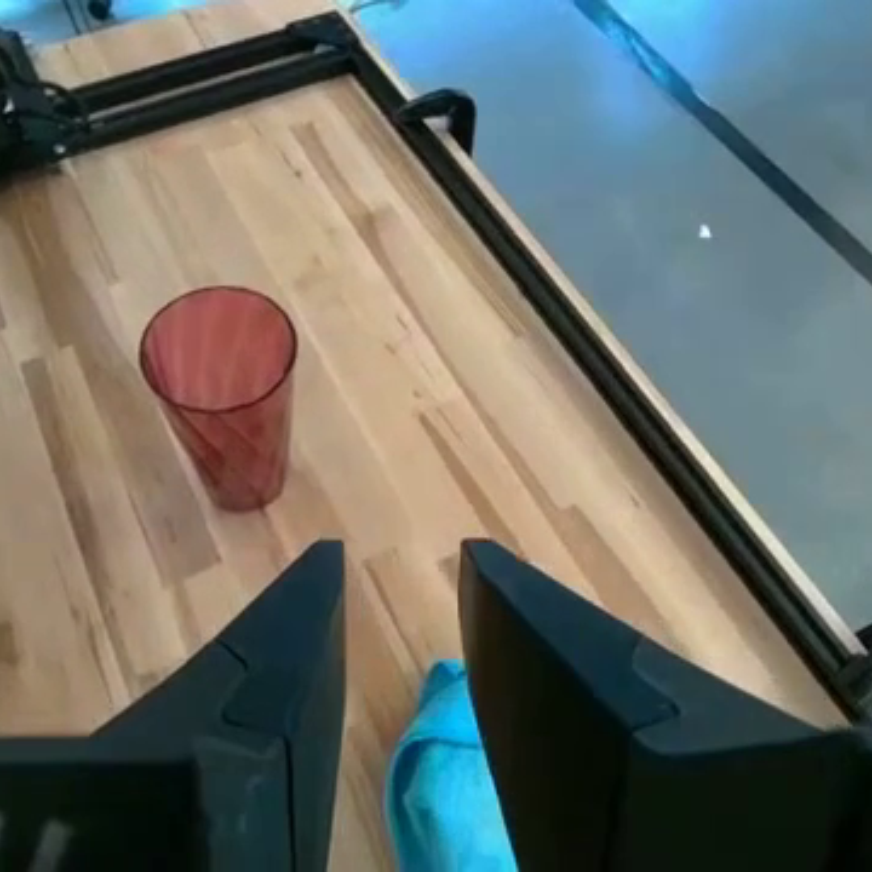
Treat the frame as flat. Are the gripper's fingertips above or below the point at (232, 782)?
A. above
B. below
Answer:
A.
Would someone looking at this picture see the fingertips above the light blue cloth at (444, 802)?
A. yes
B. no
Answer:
A.
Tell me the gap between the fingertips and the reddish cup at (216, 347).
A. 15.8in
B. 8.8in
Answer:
A.
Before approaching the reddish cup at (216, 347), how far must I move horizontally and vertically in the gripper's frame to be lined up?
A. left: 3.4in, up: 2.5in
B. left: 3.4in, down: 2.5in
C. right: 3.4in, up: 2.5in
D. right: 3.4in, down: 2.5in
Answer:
B.
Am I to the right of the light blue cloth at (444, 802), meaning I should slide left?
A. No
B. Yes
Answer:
A.
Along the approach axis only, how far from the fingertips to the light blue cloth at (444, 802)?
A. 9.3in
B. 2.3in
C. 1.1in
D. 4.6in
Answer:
A.
